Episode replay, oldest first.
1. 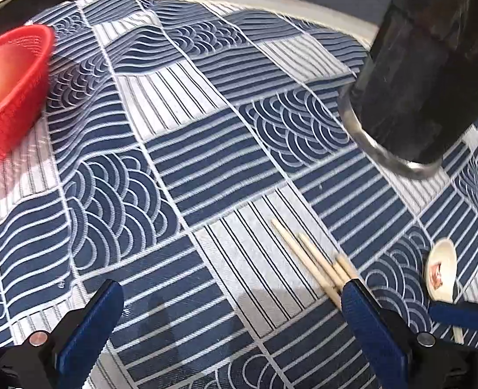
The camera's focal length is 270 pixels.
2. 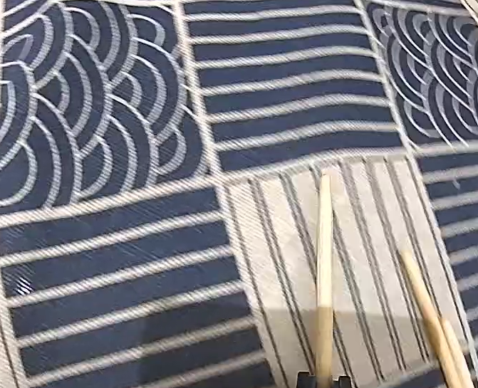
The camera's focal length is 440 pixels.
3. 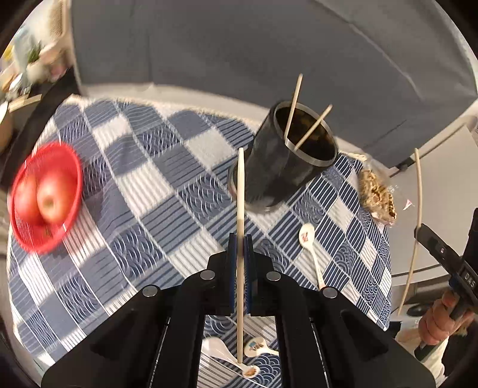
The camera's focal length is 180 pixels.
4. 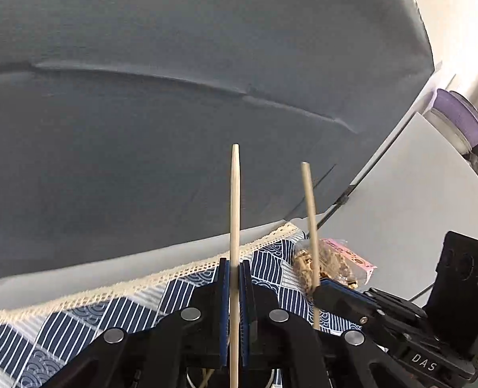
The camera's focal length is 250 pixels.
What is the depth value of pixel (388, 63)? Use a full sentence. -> From the viewpoint of this photo, pixel (388, 63) is 34.4 centimetres away.
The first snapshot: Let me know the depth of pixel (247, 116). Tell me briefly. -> Pixel (247, 116) lies at roughly 20.1 centimetres from the camera.
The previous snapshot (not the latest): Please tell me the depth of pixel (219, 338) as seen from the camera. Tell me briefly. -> Pixel (219, 338) appears at a camera distance of 21.7 centimetres.
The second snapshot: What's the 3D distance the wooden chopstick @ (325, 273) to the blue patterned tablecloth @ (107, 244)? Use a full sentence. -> In the real scene, the wooden chopstick @ (325, 273) and the blue patterned tablecloth @ (107, 244) are separated by 6.2 centimetres, point to point.
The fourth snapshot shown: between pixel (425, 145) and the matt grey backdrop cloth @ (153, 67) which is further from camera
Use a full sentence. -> Between pixel (425, 145) and the matt grey backdrop cloth @ (153, 67), the one lying at greater depth is pixel (425, 145).
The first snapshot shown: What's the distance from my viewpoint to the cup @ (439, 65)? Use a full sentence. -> The range from the camera to the cup @ (439, 65) is 11.5 centimetres.
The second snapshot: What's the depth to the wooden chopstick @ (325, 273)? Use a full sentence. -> In camera coordinates, the wooden chopstick @ (325, 273) has a depth of 12.4 centimetres.
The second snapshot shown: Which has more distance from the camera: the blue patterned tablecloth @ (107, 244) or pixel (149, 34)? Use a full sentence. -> Comparing how far pixel (149, 34) and the blue patterned tablecloth @ (107, 244) are from the camera, the farther is pixel (149, 34).
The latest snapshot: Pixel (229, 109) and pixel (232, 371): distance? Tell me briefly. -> The 3D distance between pixel (229, 109) and pixel (232, 371) comes to 24.6 centimetres.
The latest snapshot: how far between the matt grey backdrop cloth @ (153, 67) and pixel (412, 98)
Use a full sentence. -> Measured point to point, the matt grey backdrop cloth @ (153, 67) and pixel (412, 98) are 67.2 centimetres apart.
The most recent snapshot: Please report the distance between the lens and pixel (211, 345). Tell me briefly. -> The photo places pixel (211, 345) at a depth of 6.5 centimetres.
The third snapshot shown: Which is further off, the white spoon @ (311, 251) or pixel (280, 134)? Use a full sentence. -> Looking at the white spoon @ (311, 251) and pixel (280, 134), the one further back is the white spoon @ (311, 251).
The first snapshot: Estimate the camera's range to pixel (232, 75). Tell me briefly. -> Pixel (232, 75) appears at a camera distance of 22.3 centimetres.
